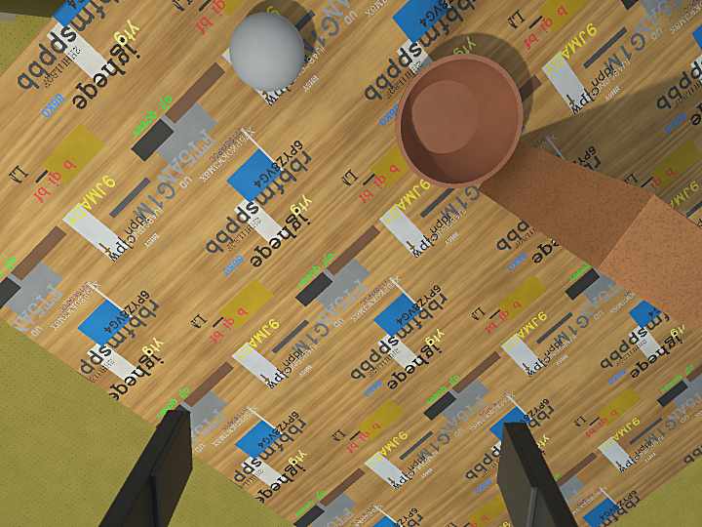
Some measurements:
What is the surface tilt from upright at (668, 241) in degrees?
90°
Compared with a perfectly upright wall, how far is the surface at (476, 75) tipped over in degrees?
27°
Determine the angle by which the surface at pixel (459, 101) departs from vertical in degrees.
90°
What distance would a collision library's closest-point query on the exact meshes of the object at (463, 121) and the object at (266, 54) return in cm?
7.9cm
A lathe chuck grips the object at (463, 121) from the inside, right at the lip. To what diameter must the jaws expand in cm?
9.7cm
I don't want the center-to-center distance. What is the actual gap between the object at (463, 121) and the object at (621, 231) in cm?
1.4cm
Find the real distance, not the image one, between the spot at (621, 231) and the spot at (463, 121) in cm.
20.2cm
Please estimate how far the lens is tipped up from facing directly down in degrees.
22°
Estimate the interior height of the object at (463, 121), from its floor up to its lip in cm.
4.1cm
